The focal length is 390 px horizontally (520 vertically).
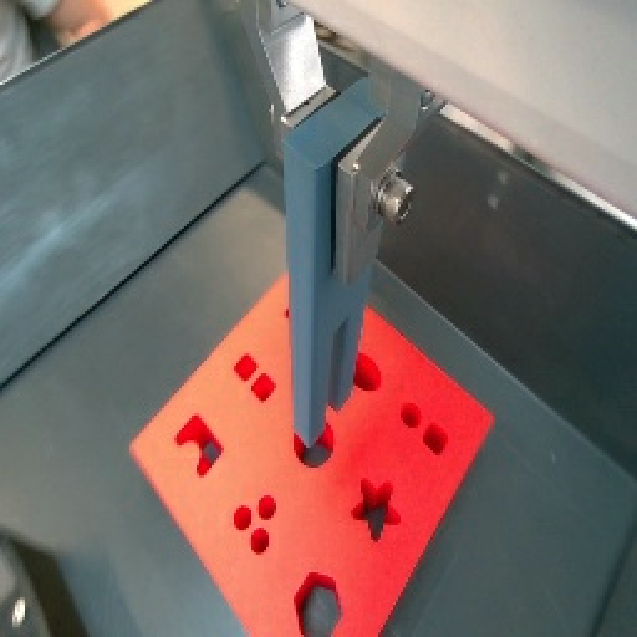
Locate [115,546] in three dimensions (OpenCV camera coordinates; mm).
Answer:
(-181, 159, 356)

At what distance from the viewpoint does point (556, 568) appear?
328 millimetres

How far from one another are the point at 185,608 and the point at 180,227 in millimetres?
346

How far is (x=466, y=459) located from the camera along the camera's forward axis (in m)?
0.323

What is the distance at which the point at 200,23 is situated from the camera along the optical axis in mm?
526

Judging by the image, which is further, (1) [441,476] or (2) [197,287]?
(2) [197,287]

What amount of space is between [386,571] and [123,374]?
320 millimetres

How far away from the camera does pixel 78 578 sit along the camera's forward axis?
0.346m

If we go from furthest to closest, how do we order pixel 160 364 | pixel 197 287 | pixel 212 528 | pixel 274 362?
pixel 197 287 → pixel 160 364 → pixel 274 362 → pixel 212 528

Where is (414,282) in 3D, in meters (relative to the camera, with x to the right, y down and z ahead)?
(0.122, -0.032, 0.461)

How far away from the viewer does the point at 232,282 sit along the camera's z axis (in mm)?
485

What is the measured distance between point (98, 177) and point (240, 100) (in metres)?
0.209

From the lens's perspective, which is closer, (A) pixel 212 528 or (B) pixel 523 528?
(A) pixel 212 528

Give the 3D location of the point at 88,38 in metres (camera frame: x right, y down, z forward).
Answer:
(-0.264, -0.249, 0.455)

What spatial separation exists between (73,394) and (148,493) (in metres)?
0.134

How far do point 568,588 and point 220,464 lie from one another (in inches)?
11.91

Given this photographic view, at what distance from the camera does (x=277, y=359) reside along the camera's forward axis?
1.232ft

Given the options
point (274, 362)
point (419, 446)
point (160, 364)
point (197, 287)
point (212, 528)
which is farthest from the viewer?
point (197, 287)

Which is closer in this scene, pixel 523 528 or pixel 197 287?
pixel 523 528

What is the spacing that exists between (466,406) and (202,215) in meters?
0.388

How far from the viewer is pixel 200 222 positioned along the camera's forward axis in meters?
0.535

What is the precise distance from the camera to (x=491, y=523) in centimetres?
34.6

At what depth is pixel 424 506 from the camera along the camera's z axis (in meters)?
0.308
